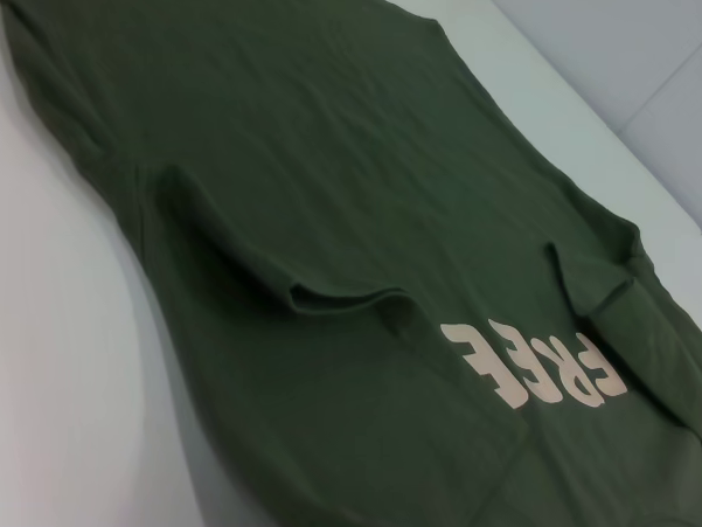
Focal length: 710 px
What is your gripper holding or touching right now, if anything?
Nothing that can be seen.
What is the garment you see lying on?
The garment is lying on a white surface.
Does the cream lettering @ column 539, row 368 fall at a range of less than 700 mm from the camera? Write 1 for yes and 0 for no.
1
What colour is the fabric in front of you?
The fabric is dark green.
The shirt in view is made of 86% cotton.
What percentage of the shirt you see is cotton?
The shirt is 86% cotton.
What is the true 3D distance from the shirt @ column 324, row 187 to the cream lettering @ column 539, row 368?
158 mm
